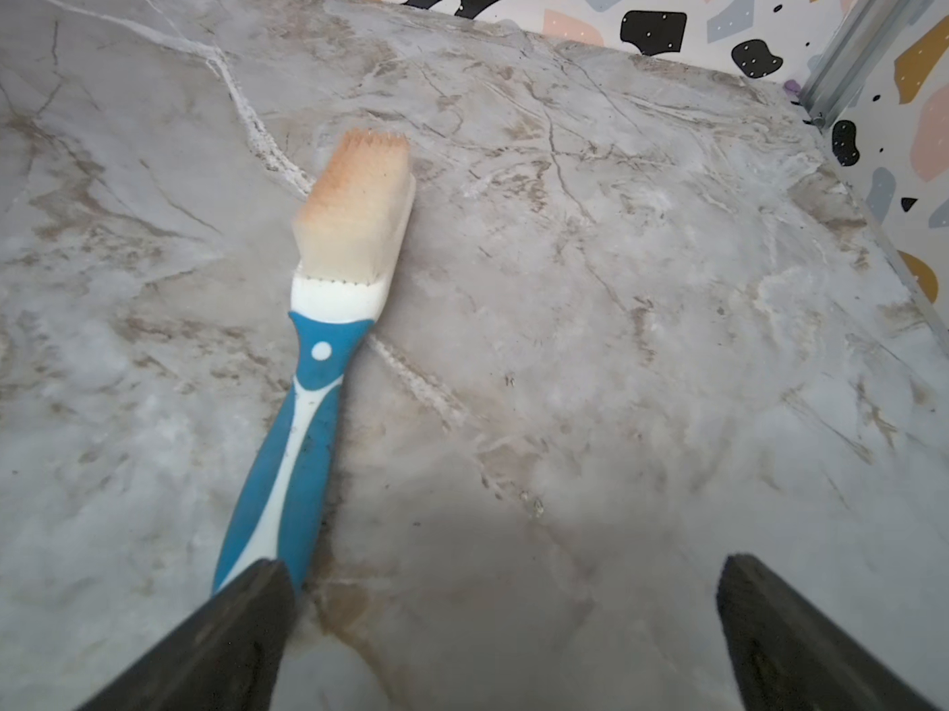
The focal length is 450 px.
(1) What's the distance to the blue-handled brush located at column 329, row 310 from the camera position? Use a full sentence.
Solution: From where the picture was taken, the blue-handled brush located at column 329, row 310 is about 16.2 centimeters away.
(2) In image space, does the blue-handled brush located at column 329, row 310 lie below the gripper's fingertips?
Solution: No.
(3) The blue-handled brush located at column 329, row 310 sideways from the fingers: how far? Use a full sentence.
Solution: Taken left-right from the claw, the blue-handled brush located at column 329, row 310 is located 6.5 centimeters left.
